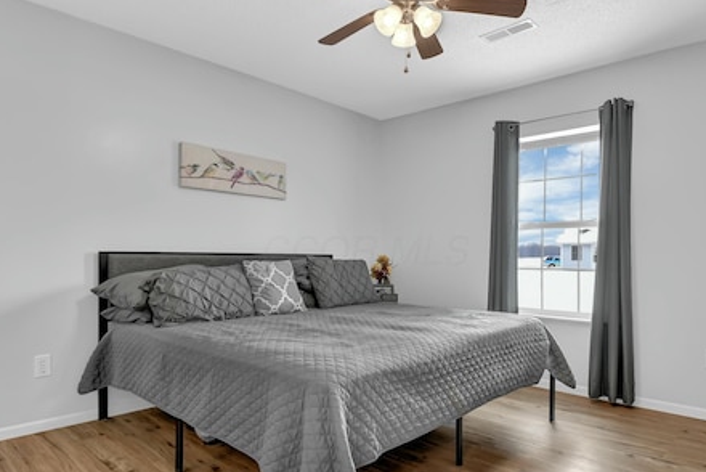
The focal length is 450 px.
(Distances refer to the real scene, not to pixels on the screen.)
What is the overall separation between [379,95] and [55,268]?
2.88 meters

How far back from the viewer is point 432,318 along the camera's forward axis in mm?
2735

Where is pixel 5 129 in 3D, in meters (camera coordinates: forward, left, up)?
(2.59, 1.94, 0.59)

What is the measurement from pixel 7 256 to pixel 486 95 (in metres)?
3.74

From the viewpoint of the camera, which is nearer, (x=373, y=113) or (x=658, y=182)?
(x=658, y=182)

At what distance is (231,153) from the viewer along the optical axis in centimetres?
357

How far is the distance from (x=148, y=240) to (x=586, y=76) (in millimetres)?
3471

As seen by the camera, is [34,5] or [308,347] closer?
[308,347]

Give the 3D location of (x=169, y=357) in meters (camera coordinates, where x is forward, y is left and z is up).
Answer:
(2.17, 0.88, -0.59)

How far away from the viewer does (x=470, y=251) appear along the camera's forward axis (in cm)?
411

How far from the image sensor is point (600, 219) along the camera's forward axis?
326cm

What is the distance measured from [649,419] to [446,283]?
6.32 feet

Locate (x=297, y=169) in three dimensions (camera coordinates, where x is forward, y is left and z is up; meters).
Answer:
(4.09, 0.49, 0.60)

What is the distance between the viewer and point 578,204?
366cm

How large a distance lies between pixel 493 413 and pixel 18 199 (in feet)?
10.5

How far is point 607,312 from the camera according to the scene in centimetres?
318

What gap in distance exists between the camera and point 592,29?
281 centimetres

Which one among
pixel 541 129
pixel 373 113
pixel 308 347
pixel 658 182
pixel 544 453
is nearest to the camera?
pixel 308 347

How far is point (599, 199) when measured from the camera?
3.35 metres

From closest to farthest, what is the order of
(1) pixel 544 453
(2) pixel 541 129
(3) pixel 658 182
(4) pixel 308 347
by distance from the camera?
(4) pixel 308 347 < (1) pixel 544 453 < (3) pixel 658 182 < (2) pixel 541 129

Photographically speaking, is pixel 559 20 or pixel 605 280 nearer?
pixel 559 20

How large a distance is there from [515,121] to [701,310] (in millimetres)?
1982

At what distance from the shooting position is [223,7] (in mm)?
2671
